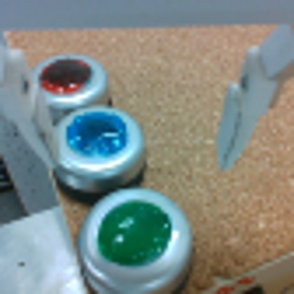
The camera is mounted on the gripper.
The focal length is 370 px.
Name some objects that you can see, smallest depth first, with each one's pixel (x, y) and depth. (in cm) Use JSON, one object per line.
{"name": "green push button", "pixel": [134, 232], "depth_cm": 20.7}
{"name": "blue push button", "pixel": [96, 134], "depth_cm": 25.4}
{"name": "red push button", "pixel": [64, 75], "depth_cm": 30.0}

